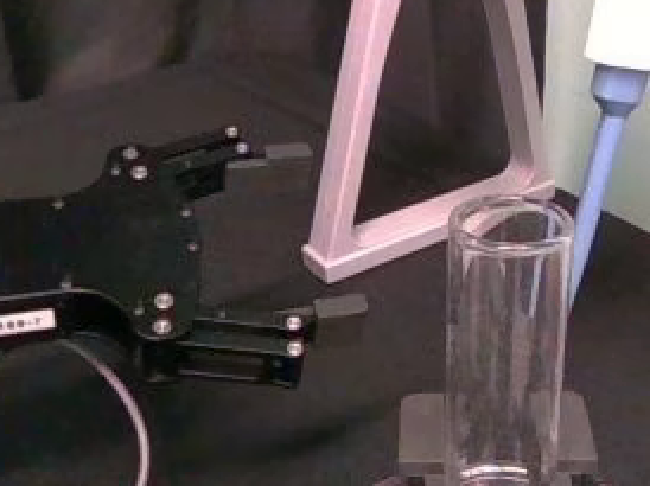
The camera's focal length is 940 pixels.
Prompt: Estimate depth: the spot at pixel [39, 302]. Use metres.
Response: 0.308 metres

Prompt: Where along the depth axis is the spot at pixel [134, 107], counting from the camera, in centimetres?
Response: 70.8 centimetres

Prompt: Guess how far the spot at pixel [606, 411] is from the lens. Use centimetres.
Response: 41.3 centimetres

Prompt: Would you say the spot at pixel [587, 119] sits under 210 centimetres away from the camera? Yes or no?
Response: yes

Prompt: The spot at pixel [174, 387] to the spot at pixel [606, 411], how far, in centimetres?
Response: 19.2 centimetres

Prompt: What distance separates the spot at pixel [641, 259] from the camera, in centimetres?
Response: 50.9 centimetres

